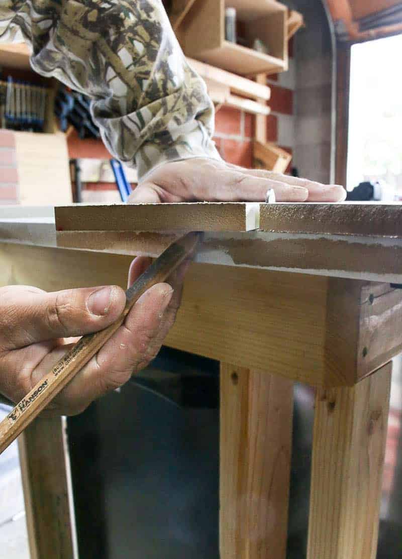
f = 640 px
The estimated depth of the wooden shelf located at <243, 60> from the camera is 2386 mm.
